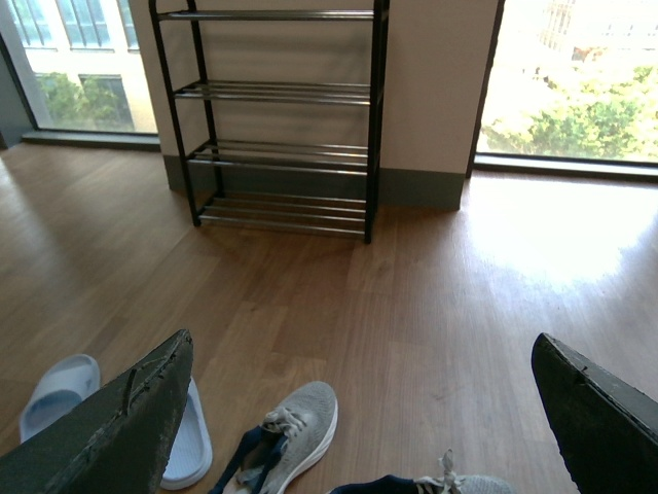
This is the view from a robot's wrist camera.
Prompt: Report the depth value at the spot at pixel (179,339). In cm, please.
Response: Roughly 9.2 centimeters.

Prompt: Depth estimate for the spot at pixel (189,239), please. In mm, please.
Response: Its depth is about 1109 millimeters.

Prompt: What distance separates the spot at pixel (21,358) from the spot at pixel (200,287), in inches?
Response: I'd say 13.9 inches.

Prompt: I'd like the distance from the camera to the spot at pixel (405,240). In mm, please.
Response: Somewhere near 1114 millimeters.

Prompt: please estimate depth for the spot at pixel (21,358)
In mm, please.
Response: About 756 millimeters.

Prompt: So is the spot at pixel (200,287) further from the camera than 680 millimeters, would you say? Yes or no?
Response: Yes.

